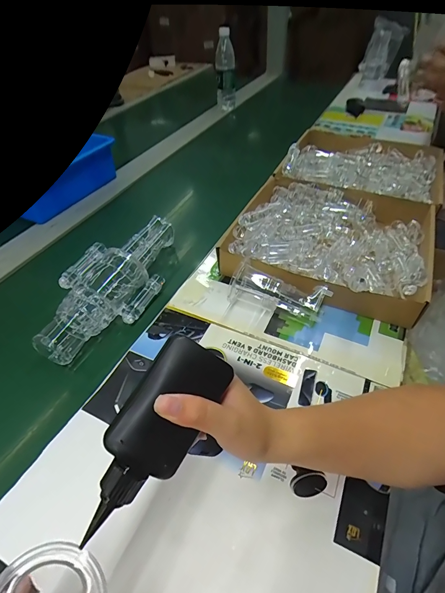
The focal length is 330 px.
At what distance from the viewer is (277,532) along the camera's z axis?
30.2cm

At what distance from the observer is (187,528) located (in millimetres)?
303

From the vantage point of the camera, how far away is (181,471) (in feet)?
1.092

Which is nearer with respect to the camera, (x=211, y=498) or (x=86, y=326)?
(x=211, y=498)

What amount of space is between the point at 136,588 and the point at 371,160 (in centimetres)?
90.3

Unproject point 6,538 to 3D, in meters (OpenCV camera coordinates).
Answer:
(-0.199, 0.223, 0.304)

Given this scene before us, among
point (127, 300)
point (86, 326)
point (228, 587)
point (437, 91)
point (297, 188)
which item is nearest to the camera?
point (228, 587)

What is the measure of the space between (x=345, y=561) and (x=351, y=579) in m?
0.012

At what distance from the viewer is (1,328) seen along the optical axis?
22.81 inches

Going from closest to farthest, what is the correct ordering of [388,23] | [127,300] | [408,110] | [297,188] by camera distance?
[127,300] → [297,188] → [408,110] → [388,23]

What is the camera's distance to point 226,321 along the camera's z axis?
490 mm

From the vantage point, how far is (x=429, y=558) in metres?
0.377

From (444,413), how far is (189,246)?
160.8 centimetres

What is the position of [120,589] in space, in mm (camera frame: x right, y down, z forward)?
(-85, 245, 276)

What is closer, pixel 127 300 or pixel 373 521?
pixel 373 521

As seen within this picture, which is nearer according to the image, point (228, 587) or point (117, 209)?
point (228, 587)

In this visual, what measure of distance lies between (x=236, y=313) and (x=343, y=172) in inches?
15.69

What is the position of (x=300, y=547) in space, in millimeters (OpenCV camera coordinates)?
(69, 224, 295)

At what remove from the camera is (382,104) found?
4.373ft

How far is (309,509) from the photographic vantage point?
1.035 feet

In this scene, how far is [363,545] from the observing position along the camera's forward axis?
294 mm

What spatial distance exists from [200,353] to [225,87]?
121.8 cm

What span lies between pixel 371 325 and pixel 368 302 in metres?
0.039
